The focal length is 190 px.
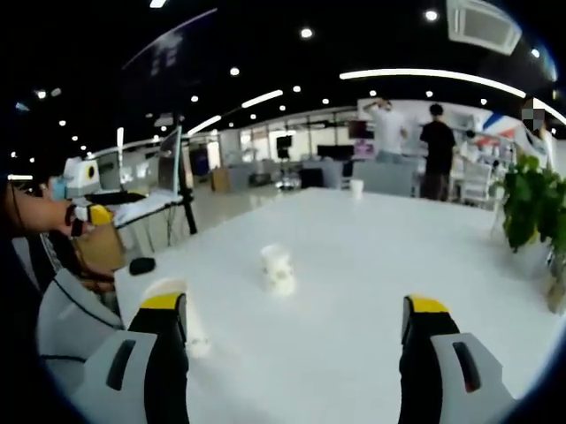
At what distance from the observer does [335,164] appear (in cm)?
396.2

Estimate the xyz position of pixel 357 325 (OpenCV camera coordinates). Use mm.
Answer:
(103, 175, 245)

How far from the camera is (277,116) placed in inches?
206.85

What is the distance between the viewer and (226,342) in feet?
0.745

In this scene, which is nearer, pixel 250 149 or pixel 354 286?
pixel 354 286

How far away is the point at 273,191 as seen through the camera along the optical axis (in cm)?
484.4

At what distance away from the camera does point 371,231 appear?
566mm

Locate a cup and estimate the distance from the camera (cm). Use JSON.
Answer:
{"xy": [277, 268], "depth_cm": 32.0}

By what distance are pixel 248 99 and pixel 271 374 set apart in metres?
5.351

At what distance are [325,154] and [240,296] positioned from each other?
5134 millimetres

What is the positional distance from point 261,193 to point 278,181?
0.754m

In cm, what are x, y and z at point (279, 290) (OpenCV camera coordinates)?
(-2.3, 14.3, 33.5)

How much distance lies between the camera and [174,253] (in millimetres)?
504

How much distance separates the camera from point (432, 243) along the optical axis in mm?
441

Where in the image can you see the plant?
[531,208]

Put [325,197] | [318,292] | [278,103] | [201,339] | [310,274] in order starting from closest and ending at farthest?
1. [201,339]
2. [318,292]
3. [310,274]
4. [325,197]
5. [278,103]

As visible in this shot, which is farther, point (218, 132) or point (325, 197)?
point (218, 132)

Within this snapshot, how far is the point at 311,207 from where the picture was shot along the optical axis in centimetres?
86.1

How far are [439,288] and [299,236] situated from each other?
42.0cm
